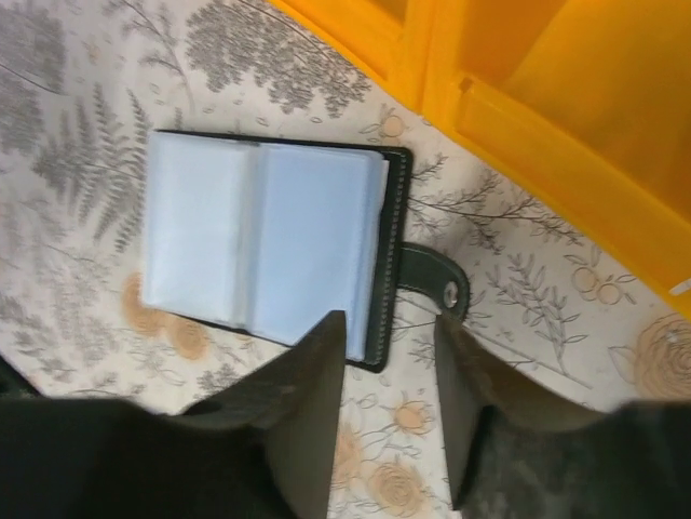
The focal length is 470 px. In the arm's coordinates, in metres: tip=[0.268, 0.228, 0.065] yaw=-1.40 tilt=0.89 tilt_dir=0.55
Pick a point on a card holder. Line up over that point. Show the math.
Card holder: at (271, 231)
Where the gripper would land: (450, 297)
Gap right in the picture ≈ -0.087 m
Gap up in the picture ≈ 0.028 m
Picture right, in the arm's axes = (cos(yaw), sin(yaw)) = (cos(-1.40), sin(-1.40)) = (0.170, -0.985)
Picture up, in the arm's axes = (-sin(yaw), cos(yaw)) = (0.985, 0.170)
Move = gap right × picture right + gap up × picture up = -0.087 × (0.170, -0.985) + 0.028 × (0.985, 0.170) = (0.013, 0.090) m
Target = tip + move = (0.268, 0.228) + (0.013, 0.090) = (0.281, 0.318) m
Length of the move = √(0.013² + 0.090²) = 0.091 m
Lined up before moving (within 0.02 m)? 0.091 ≥ 0.02, so no
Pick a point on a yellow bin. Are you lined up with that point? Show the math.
Yellow bin: at (652, 108)
Where the gripper would land: (450, 297)
Gap right in the picture ≈ 0.078 m
Gap up in the picture ≈ 0.073 m
Picture right, in the arm's axes = (cos(yaw), sin(yaw)) = (cos(-1.40), sin(-1.40)) = (0.170, -0.985)
Picture up, in the arm's axes = (-sin(yaw), cos(yaw)) = (0.985, 0.170)
Move = gap right × picture right + gap up × picture up = 0.078 × (0.170, -0.985) + 0.073 × (0.985, 0.170) = (0.085, -0.064) m
Target = tip + move = (0.268, 0.228) + (0.085, -0.064) = (0.353, 0.164) m
Length of the move = √(0.085² + (-0.064)²) = 0.106 m
Lined up (within 0.02 m)? 0.106 ≥ 0.02, so no
